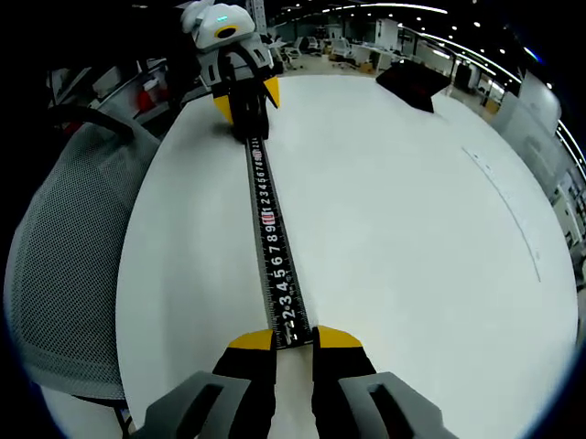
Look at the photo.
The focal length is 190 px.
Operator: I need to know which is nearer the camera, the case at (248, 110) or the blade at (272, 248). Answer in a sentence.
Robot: Of the case at (248, 110) and the blade at (272, 248), the shallower in depth is the blade.
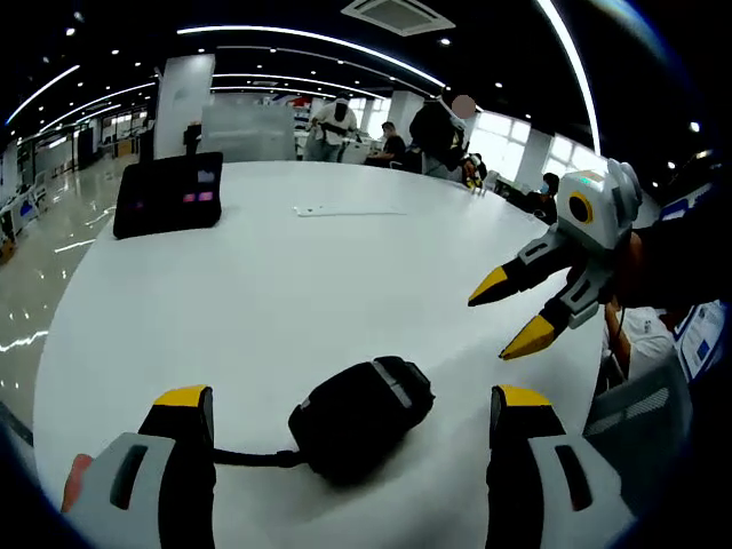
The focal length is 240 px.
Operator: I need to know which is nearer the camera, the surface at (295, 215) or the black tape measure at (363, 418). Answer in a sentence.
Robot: Of the surface at (295, 215) and the black tape measure at (363, 418), the shallower in depth is the black tape measure at (363, 418).
